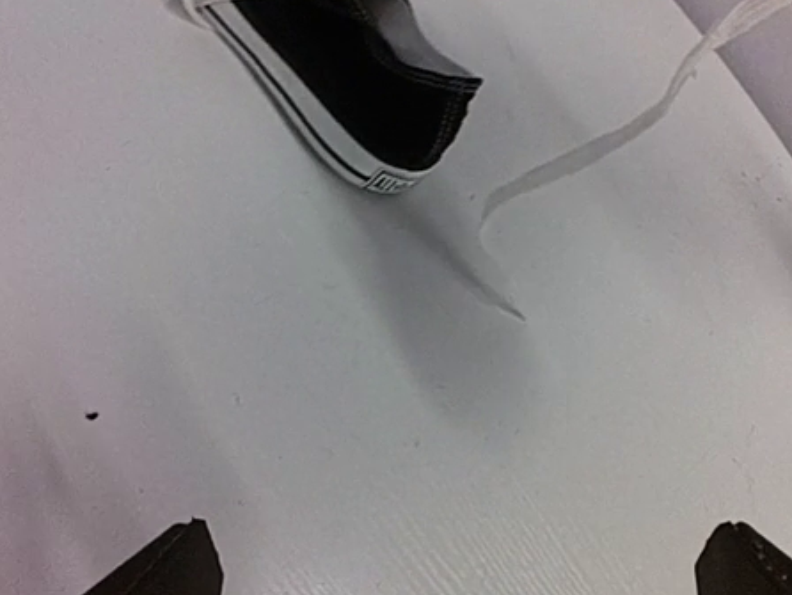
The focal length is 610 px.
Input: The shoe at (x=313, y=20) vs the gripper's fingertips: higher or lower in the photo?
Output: Higher
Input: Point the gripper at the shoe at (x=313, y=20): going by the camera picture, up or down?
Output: Up
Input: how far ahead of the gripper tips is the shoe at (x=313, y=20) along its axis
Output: ~24.1cm
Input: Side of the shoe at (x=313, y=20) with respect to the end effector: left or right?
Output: Left
